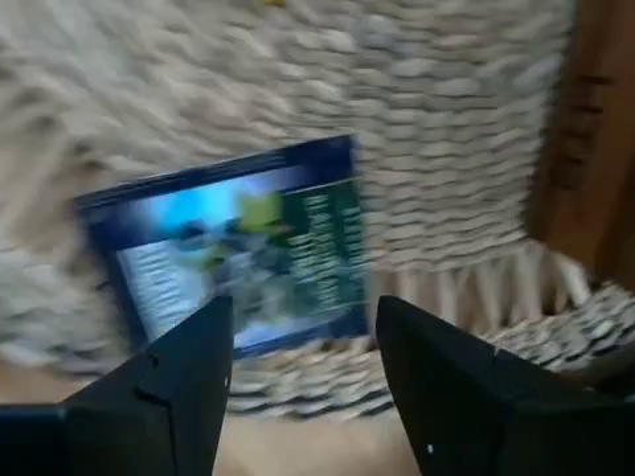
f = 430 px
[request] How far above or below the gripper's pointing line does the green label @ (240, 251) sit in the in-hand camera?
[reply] It's 0.8 centimeters up.
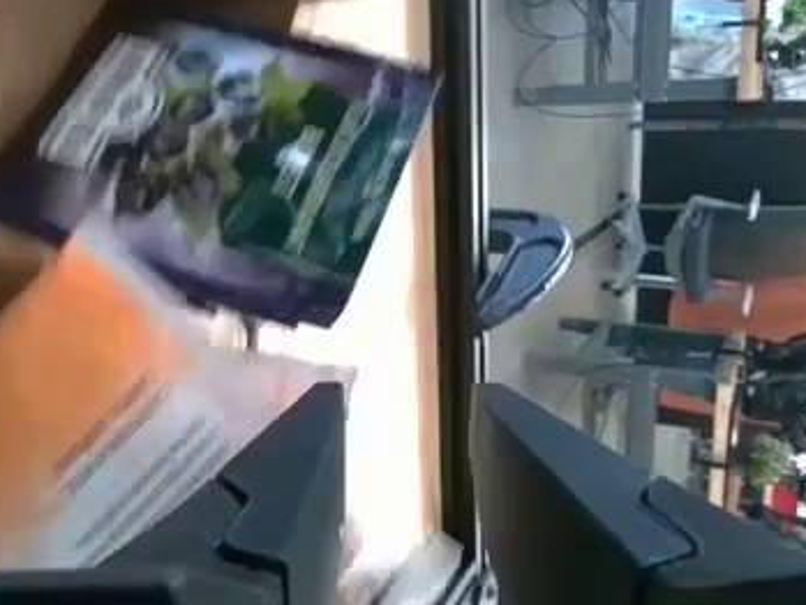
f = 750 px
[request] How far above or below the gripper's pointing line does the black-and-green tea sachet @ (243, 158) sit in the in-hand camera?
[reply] It's 2.8 centimeters up.
